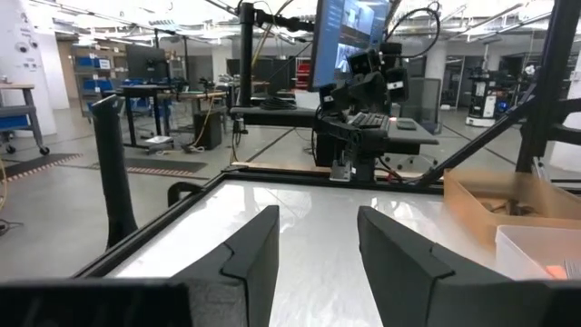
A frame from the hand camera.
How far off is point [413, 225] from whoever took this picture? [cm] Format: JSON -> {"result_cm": 54.6}
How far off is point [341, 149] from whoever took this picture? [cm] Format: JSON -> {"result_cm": 91.0}
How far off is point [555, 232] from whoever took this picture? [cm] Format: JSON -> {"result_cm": 41.6}
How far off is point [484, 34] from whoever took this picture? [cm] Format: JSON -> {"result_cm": 519.5}
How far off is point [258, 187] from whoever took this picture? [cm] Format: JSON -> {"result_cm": 73.1}
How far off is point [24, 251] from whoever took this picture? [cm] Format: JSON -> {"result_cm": 191.8}
